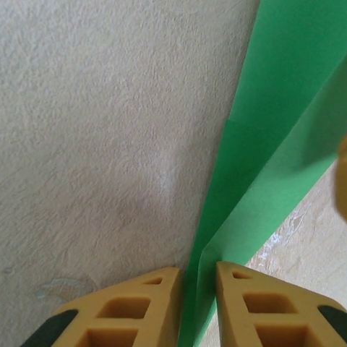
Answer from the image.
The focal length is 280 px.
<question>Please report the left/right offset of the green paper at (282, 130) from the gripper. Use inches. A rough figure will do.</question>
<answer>right: 1in</answer>
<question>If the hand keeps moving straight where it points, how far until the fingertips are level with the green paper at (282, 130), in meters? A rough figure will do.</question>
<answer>roughly 0.02m</answer>
